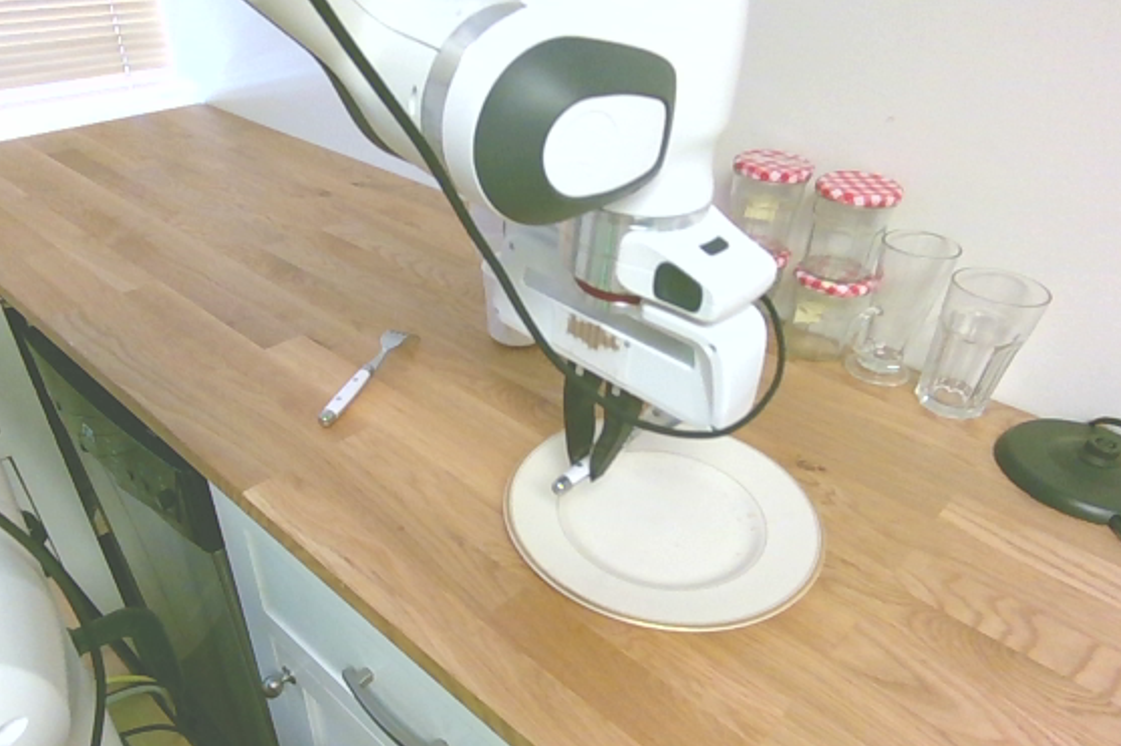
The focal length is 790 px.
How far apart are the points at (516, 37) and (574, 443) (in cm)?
30.8
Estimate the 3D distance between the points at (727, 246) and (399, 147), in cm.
19.0
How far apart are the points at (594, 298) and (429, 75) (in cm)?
18.4
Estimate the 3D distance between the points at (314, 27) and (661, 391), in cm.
28.0
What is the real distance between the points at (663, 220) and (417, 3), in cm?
16.7
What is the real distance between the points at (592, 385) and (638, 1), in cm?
25.1
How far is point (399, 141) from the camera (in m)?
0.42
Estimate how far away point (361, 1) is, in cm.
38.8
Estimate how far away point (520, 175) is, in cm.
35.7
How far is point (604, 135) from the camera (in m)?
0.36
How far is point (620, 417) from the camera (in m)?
0.55
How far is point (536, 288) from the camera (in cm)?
54.1
